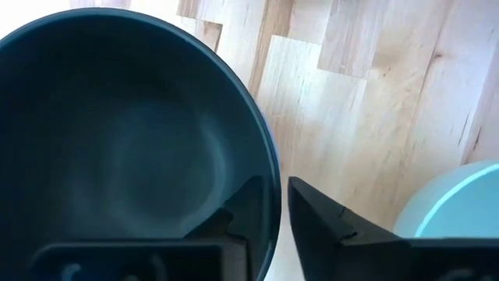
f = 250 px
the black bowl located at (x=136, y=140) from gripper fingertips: 3.5 in
